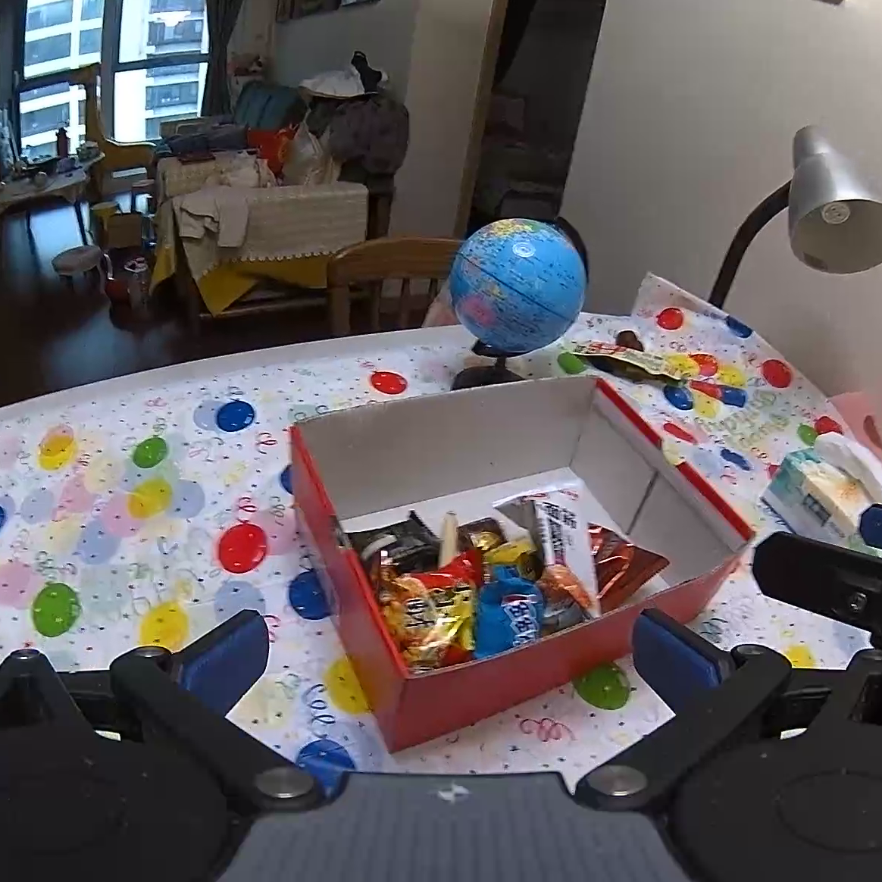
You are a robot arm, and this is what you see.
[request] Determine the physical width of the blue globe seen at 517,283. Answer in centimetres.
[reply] Around 13.3 centimeters.
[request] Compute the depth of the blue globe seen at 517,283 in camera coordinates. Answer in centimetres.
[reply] Around 50.1 centimeters.
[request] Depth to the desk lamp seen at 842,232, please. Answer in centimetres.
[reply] Around 48.8 centimeters.
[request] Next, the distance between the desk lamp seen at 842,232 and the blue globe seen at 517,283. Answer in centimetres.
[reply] Around 39.5 centimeters.
